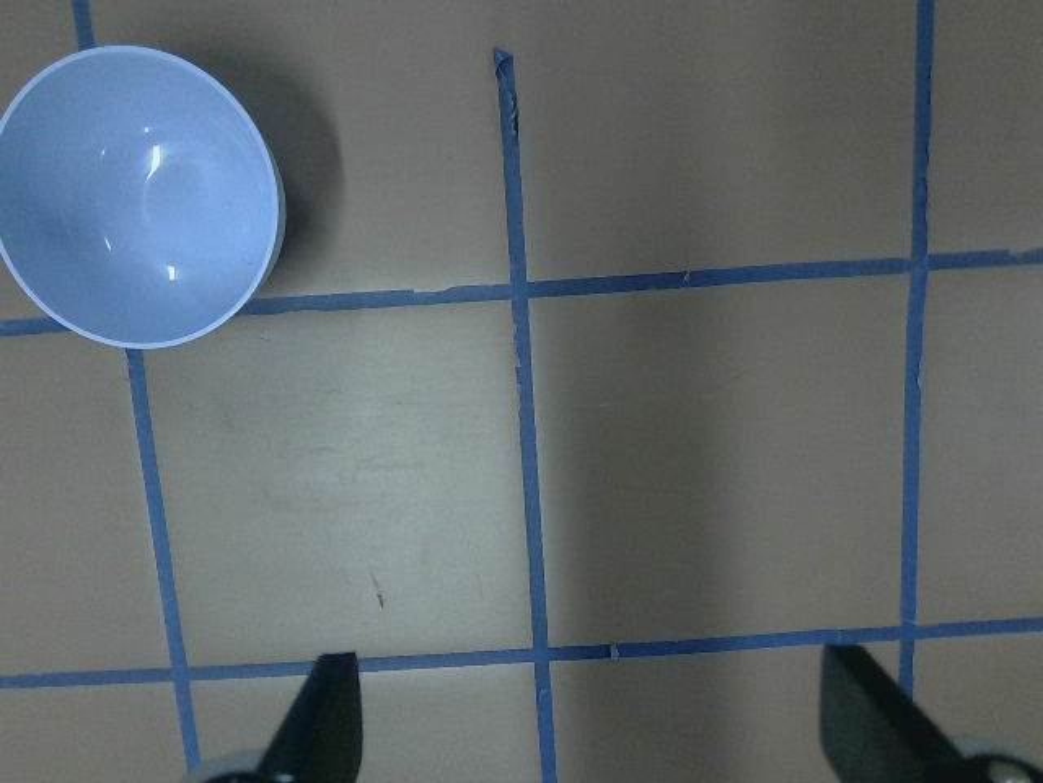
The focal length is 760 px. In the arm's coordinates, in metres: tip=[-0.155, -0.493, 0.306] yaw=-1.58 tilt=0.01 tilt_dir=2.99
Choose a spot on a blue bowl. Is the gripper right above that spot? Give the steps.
Blue bowl: at (142, 204)
Spot straight below the gripper: (550, 422)
Offset right in the image ≈ -0.238 m
Offset up in the image ≈ 0.137 m
Image right, in the arm's axes = (cos(yaw), sin(yaw)) = (cos(-1.58), sin(-1.58)) = (-0.009, -1.000)
Image up, in the arm's axes = (-sin(yaw), cos(yaw)) = (1.000, -0.009)
Move = offset right * image right + offset up * image up = -0.238 * (-0.009, -1.000) + 0.137 * (1.000, -0.009) = (0.139, 0.237) m
New position = tip + move = (-0.155, -0.493) + (0.139, 0.237) = (-0.016, -0.256) m
Length of the move = sqrt(0.139^2 + 0.237^2) = 0.275 m
Lined up (within 0.02 m)? 0.275 >= 0.02, so no
